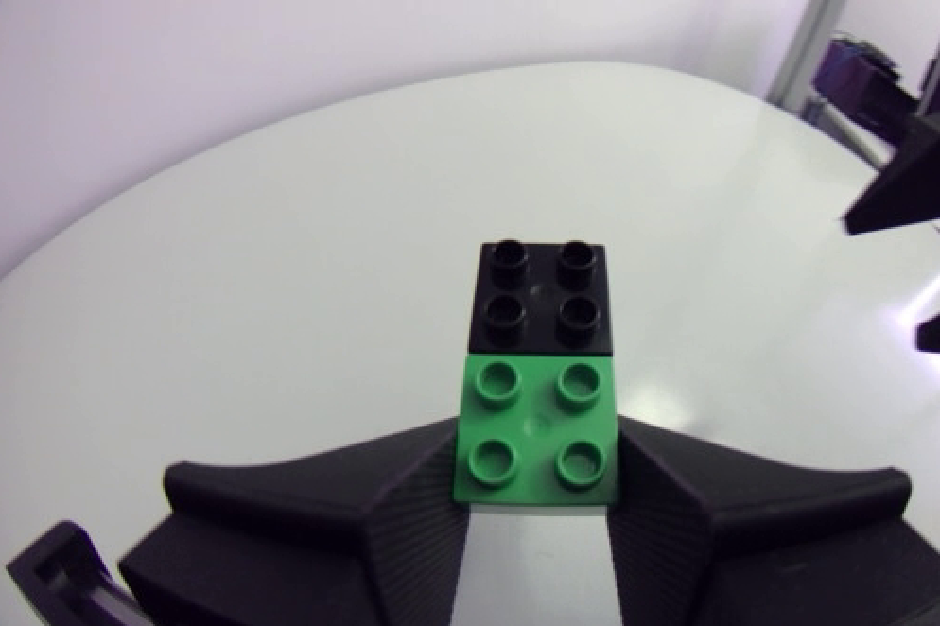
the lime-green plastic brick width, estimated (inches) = 1.3
